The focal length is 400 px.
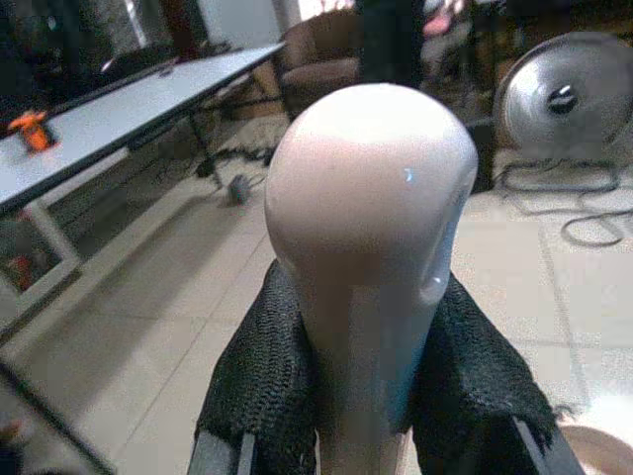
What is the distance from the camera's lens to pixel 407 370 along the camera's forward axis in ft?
0.212

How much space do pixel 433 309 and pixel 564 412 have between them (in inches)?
38.33

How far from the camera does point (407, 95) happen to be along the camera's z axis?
64 millimetres

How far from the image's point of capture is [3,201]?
0.680m

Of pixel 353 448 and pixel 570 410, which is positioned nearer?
pixel 353 448

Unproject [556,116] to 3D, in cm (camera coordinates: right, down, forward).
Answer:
(79.3, -41.2, 135.5)

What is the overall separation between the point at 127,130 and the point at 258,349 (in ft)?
3.319

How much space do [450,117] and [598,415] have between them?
3.211ft

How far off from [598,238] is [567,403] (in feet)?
1.892

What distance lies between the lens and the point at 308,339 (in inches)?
2.50

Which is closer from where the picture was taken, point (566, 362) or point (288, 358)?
point (288, 358)

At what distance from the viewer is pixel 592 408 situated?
81.5cm

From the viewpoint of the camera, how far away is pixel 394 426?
0.074m

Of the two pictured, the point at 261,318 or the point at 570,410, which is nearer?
the point at 261,318

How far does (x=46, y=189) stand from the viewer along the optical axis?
77.9 cm

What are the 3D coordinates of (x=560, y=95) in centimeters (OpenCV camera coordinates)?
(79.2, -47.3, 133.0)

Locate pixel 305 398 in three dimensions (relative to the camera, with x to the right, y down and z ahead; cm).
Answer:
(-0.2, 2.4, 5.9)

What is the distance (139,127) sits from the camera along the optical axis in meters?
0.945

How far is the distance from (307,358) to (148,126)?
1.038 metres

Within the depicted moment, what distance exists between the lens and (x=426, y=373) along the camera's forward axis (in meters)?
0.070
